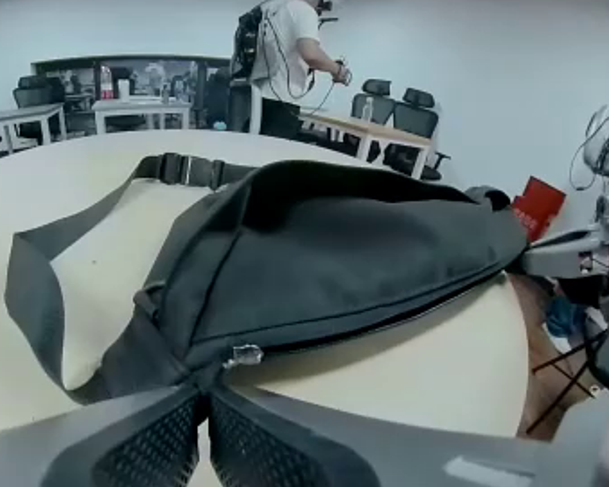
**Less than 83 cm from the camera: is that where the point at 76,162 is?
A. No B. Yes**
B.

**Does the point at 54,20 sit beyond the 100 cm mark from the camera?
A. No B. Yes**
B.

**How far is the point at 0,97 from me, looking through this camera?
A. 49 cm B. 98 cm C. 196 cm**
C.

